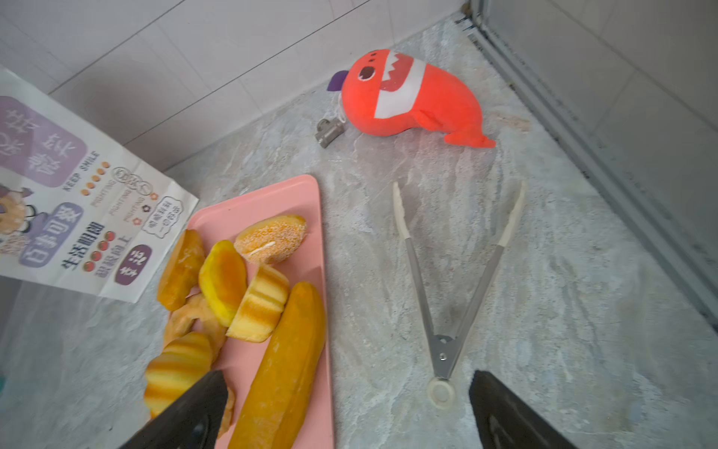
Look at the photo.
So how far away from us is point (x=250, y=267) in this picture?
About 0.395 metres.
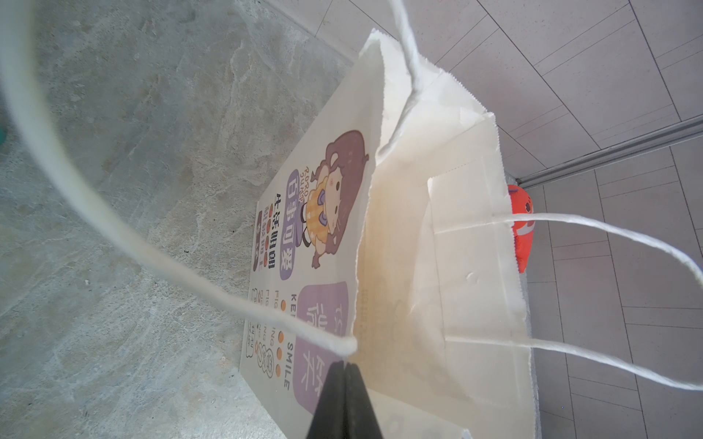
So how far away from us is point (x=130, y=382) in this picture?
About 0.247 metres.
